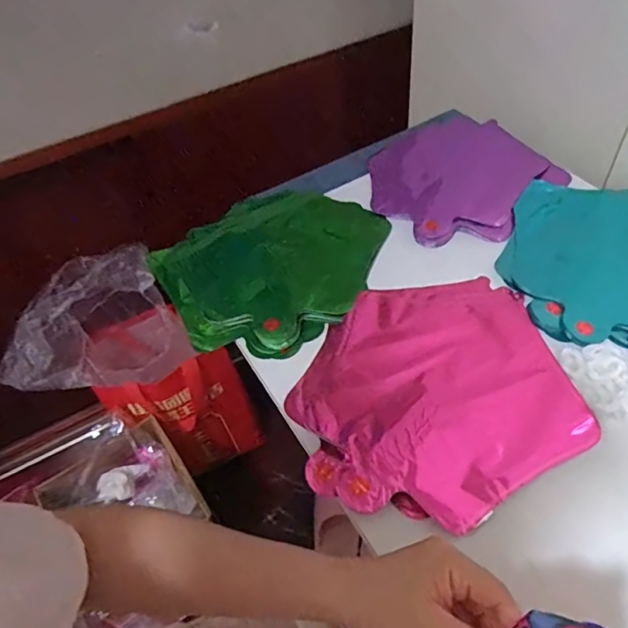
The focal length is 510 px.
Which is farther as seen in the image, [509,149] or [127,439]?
[127,439]

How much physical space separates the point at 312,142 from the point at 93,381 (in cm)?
66.5

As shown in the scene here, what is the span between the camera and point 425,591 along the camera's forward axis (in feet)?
0.990

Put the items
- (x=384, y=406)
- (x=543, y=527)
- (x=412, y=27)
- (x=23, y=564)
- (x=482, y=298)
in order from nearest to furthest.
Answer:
(x=23, y=564), (x=543, y=527), (x=384, y=406), (x=482, y=298), (x=412, y=27)

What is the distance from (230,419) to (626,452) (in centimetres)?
82.8

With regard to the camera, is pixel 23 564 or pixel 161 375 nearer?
pixel 23 564

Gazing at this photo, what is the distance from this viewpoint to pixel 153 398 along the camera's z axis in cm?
98.4

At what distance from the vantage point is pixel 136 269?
0.965m

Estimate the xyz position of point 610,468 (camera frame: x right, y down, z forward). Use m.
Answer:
(0.239, 0.125, 0.409)

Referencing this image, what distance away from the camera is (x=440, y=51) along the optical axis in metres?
1.062

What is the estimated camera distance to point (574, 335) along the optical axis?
1.616 feet

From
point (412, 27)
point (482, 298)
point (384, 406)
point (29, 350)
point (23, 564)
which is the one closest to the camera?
point (23, 564)

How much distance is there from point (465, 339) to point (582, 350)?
107 millimetres

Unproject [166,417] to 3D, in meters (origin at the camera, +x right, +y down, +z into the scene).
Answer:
(-0.299, 0.210, 1.029)

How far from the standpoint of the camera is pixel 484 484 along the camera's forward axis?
40.4 centimetres

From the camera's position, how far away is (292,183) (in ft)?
2.312

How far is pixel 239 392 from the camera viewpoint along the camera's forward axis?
1.072 meters

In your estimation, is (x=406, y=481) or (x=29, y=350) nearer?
(x=406, y=481)

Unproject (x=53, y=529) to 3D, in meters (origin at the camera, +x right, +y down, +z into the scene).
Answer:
(-0.164, 0.136, 0.321)

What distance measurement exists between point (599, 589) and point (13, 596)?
14.63 inches

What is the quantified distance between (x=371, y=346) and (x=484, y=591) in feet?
0.797

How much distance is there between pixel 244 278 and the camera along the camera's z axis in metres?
0.581
